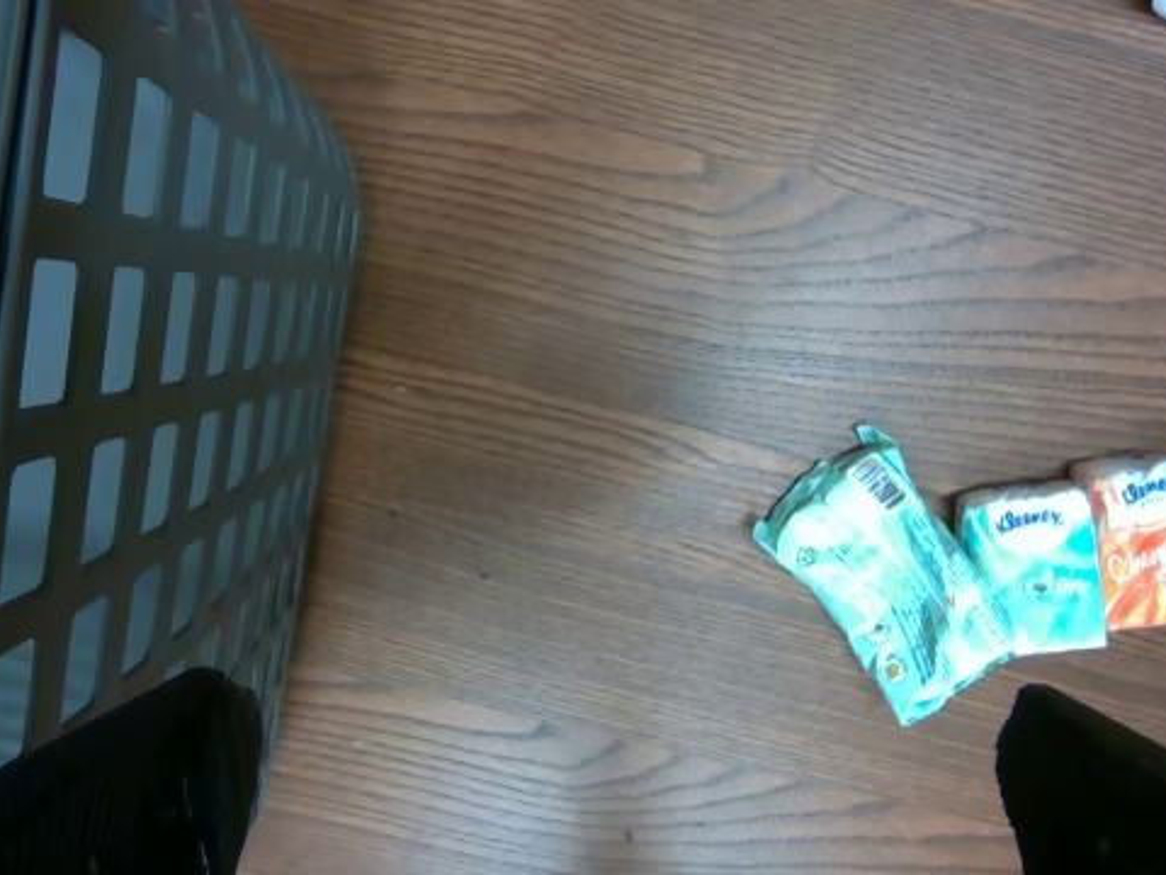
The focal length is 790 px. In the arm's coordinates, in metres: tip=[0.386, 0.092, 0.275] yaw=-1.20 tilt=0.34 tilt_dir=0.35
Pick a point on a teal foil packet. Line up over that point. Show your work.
Teal foil packet: pixel (853, 533)
Where the gripper would land: (618, 441)
Offset right in the image ≈ 0.108 m
Offset up in the image ≈ -0.038 m
Image right, in the arm's axes = (cos(yaw), sin(yaw)) = (cos(-1.20), sin(-1.20)) = (0.362, -0.932)
Image up, in the arm's axes = (-sin(yaw), cos(yaw)) = (0.932, 0.362)
Move = offset right * image right + offset up * image up = 0.108 * (0.362, -0.932) + (-0.038) * (0.932, 0.362) = (0.004, -0.114) m
New position = tip + move = (0.386, 0.092) + (0.004, -0.114) = (0.390, -0.022) m
Distance to move = sqrt(0.004^2 + (-0.114)^2) = 0.114 m
Lined up before the move (within 0.02 m)? 0.114 >= 0.02, so no
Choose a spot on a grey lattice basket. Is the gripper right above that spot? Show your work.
Grey lattice basket: pixel (173, 239)
Where the gripper would land: (618, 441)
Offset right in the image ≈ -0.097 m
Offset up in the image ≈ 0.067 m
Image right, in the arm's axes = (cos(yaw), sin(yaw)) = (cos(-1.20), sin(-1.20)) = (0.362, -0.932)
Image up, in the arm's axes = (-sin(yaw), cos(yaw)) = (0.932, 0.362)
Move = offset right * image right + offset up * image up = -0.097 * (0.362, -0.932) + 0.067 * (0.932, 0.362) = (0.027, 0.115) m
New position = tip + move = (0.386, 0.092) + (0.027, 0.115) = (0.413, 0.207) m
Distance to move = sqrt(0.027^2 + 0.115^2) = 0.118 m
Lined up (within 0.02 m)? 0.118 >= 0.02, so no
